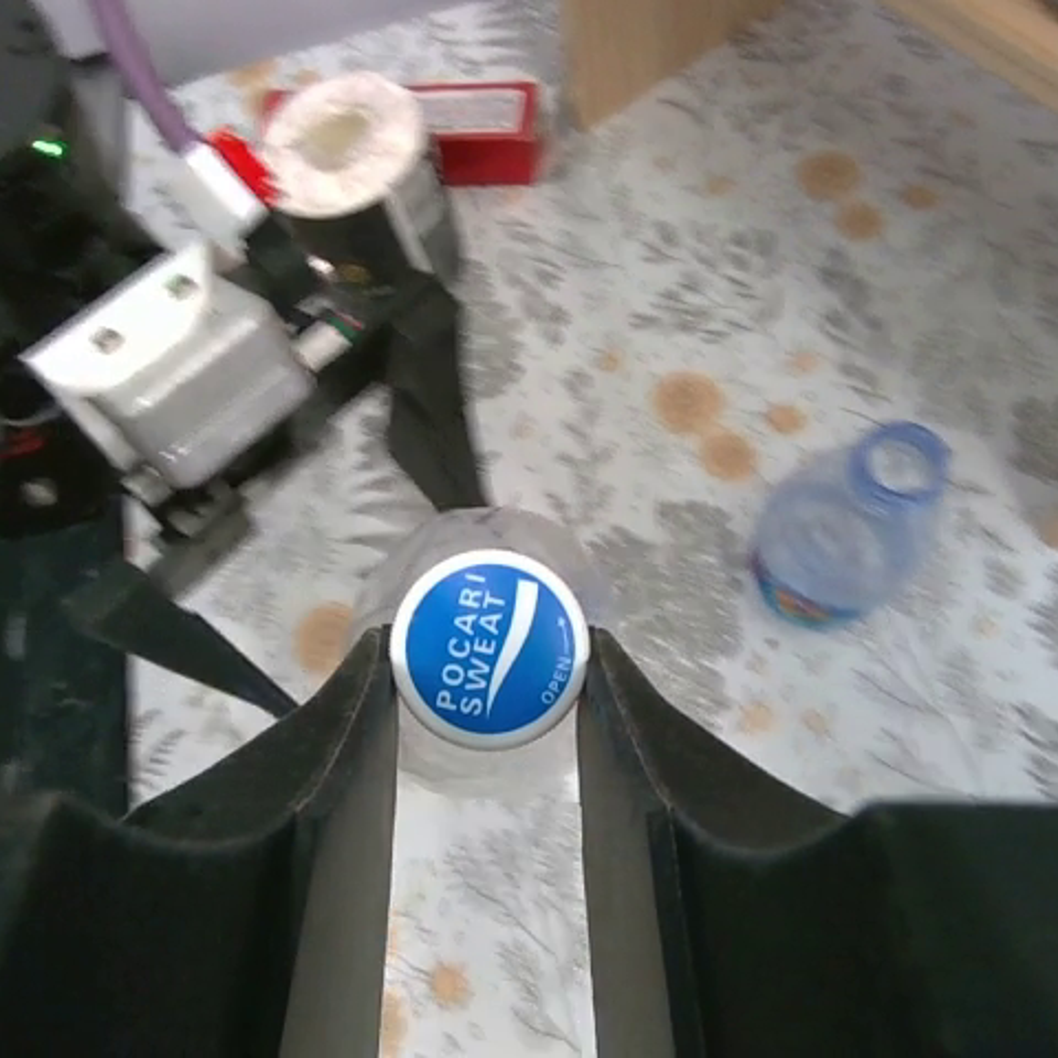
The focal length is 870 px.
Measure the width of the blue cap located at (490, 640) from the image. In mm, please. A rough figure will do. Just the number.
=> 30
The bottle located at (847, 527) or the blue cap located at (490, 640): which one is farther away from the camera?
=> bottle
